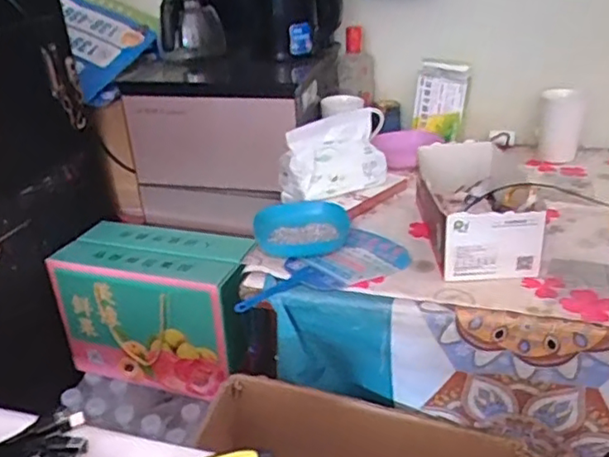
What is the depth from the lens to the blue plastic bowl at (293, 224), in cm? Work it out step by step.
Opposite edges: (253, 234), (350, 224)
Physical size across the view ~ 14.3 cm
Size in the image = sqrt((350 - 253)**2 + (234 - 224)**2) = 98 px
Focal length ~ 610 px
Depth = focal length * physical size / size in the image = 610 * 14.3 / 98 = 89.0 cm
